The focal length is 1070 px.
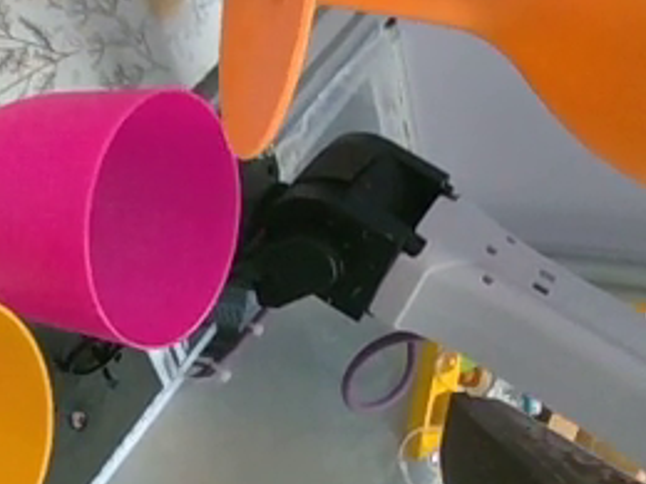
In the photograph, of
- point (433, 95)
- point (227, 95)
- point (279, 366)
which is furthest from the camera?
point (433, 95)

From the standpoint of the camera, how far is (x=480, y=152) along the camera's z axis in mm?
906

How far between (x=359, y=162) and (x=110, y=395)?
18.5 cm

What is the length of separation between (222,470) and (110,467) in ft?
0.398

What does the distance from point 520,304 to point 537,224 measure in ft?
1.362

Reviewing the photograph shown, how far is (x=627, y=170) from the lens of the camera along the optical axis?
25.5 centimetres

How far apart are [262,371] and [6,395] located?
1.429ft

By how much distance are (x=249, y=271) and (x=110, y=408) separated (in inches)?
4.34

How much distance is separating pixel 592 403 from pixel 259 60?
1.168 ft

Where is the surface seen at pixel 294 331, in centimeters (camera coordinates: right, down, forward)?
(-2.3, 6.4, 75.8)

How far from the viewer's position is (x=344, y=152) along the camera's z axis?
0.558 meters

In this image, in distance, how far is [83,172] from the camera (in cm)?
30.5

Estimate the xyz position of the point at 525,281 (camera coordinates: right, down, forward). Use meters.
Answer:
(0.096, 0.020, 0.532)

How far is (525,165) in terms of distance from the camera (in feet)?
2.937

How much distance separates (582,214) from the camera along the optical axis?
2.955ft

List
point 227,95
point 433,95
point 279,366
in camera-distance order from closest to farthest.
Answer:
point 227,95
point 279,366
point 433,95

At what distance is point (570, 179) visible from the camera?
0.886 m

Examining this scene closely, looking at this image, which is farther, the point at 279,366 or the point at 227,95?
the point at 279,366

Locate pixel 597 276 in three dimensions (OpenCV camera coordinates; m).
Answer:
(0.219, 0.029, 0.898)

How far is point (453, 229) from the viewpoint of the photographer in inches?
21.23

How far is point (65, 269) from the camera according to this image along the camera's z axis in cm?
31.1
